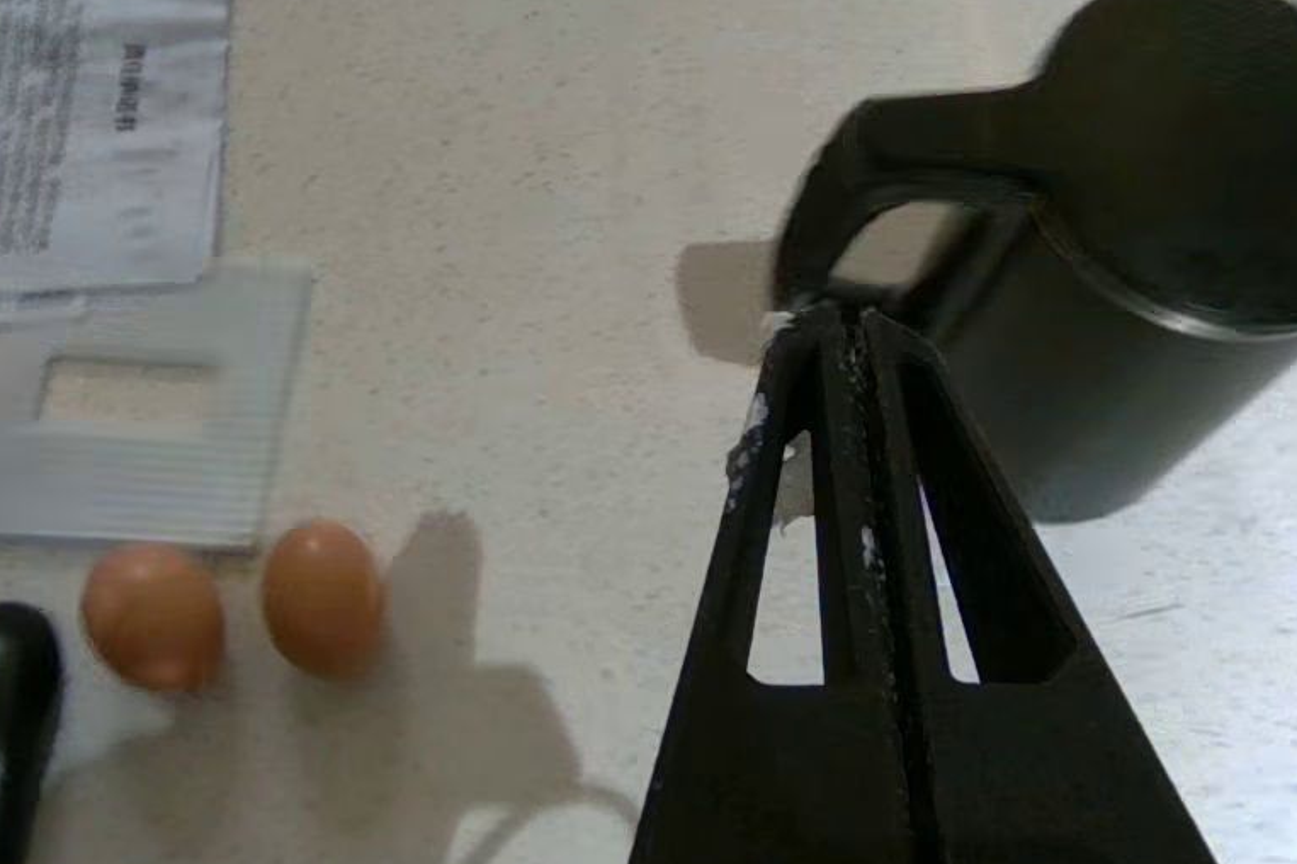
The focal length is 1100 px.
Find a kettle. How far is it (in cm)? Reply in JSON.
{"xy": [1170, 227], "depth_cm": 29.8}
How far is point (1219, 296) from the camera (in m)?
0.29
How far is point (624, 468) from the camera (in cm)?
45.6
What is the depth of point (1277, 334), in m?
0.29
